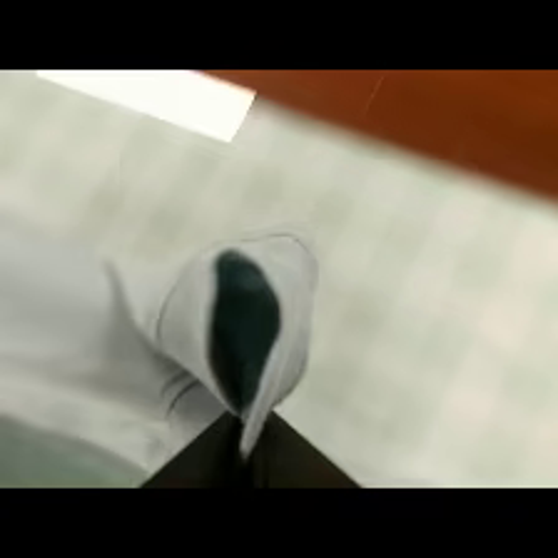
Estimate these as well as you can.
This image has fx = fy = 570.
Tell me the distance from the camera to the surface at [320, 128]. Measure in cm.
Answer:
About 58 cm
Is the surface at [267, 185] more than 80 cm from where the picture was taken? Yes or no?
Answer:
No
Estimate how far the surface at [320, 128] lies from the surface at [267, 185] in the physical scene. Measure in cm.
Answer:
About 8 cm
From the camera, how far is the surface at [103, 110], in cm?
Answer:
About 60 cm
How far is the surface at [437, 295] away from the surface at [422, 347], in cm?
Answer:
About 5 cm
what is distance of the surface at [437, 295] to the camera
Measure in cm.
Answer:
About 51 cm
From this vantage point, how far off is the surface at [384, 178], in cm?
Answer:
About 54 cm
